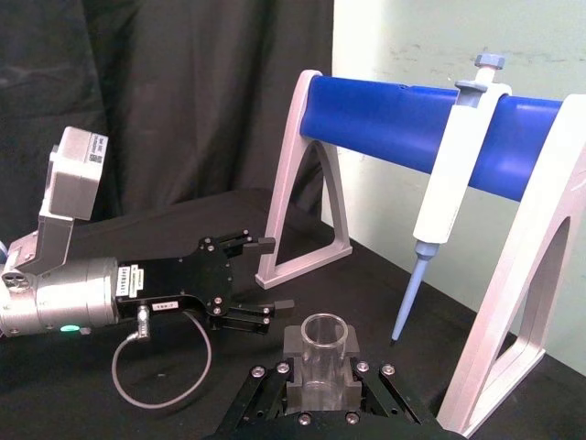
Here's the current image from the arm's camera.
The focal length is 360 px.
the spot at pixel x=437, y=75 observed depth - 29in.
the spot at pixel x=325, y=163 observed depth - 19in.
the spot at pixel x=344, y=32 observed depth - 35in.
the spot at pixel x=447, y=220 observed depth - 11in.
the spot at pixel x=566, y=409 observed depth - 13in.
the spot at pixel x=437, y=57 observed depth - 28in.
